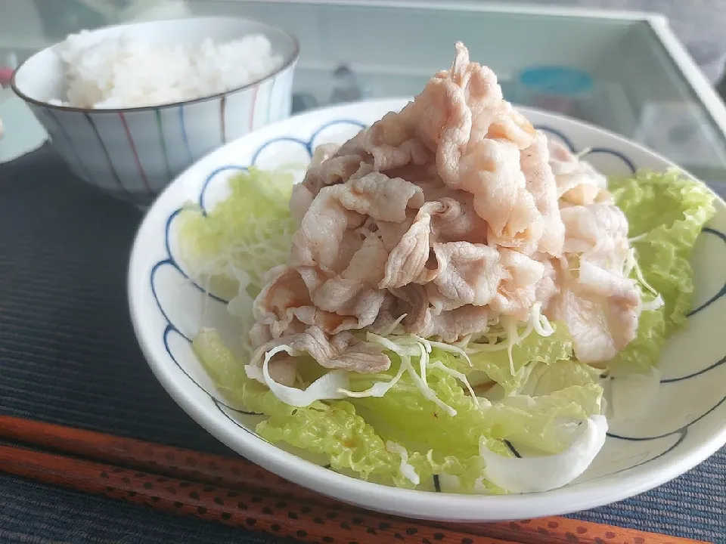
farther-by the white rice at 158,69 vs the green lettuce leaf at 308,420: 10.8 cm
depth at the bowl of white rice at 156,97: 30.4 cm
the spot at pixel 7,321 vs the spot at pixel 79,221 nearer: the spot at pixel 7,321
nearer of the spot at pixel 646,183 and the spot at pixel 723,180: the spot at pixel 646,183
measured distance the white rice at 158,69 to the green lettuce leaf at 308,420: 18.3 cm
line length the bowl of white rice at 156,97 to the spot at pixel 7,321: 10.7 cm
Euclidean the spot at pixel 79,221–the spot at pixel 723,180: 28.8 cm
